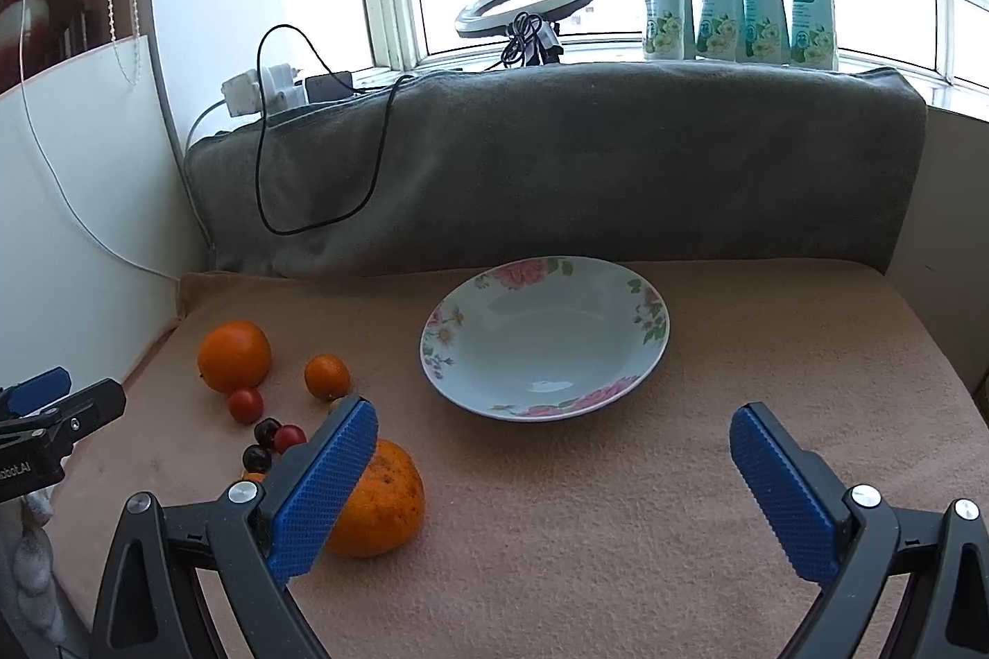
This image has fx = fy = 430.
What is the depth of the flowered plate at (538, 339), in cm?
30.6
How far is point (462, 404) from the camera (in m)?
0.248
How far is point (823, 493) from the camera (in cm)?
6.4
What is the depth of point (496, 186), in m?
0.348
